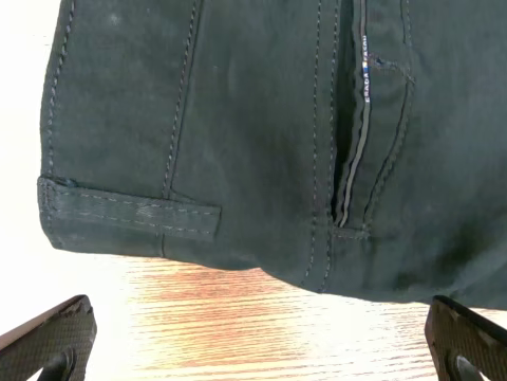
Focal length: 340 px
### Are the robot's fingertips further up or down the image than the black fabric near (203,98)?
down

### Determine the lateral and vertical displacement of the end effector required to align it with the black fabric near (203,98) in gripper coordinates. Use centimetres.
left: 2.5 / up: 4.3

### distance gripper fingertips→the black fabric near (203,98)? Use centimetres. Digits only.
9.3

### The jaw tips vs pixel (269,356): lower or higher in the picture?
higher

